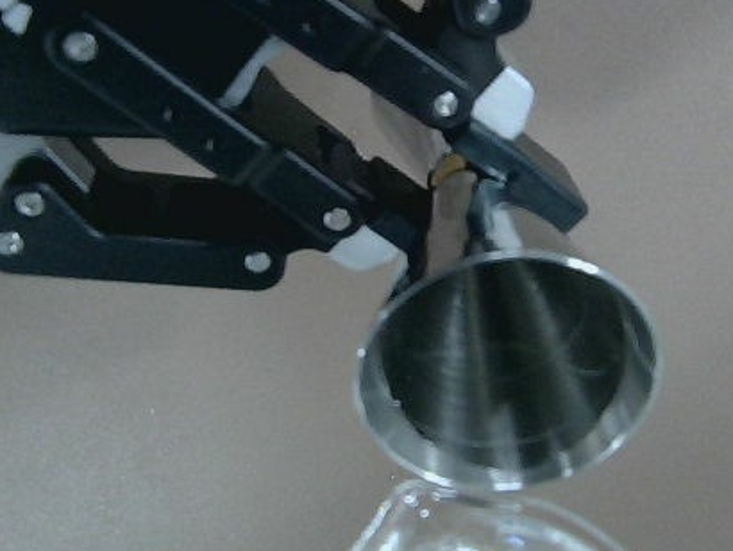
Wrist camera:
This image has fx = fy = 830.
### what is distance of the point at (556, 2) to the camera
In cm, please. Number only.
31

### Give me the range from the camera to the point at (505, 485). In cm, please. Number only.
13

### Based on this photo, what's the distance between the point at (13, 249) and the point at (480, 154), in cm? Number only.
9

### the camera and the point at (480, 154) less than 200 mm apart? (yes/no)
yes

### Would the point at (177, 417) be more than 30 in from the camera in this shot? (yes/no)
no

